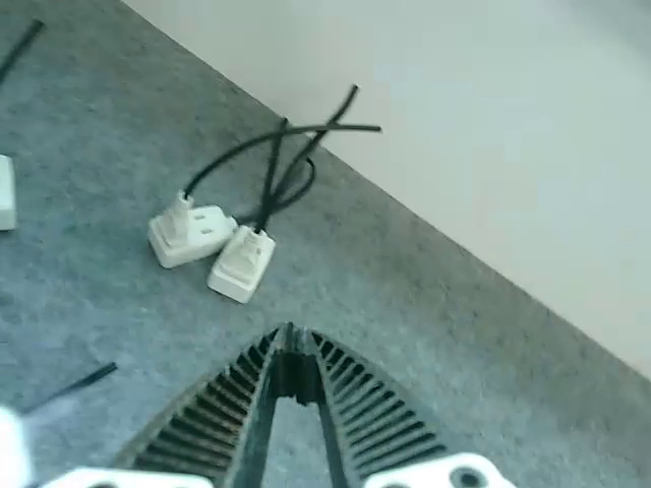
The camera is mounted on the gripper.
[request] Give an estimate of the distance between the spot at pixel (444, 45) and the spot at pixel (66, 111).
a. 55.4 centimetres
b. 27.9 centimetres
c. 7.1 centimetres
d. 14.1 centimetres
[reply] b.
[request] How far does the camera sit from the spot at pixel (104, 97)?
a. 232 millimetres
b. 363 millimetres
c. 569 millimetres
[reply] b.
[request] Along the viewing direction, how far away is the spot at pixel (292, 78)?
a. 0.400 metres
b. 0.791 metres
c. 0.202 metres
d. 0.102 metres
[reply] a.
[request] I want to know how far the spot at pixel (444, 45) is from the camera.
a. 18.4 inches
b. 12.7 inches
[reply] b.
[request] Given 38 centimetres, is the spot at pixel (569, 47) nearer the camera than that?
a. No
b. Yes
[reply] b.
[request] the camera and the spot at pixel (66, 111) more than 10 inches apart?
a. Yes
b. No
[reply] a.
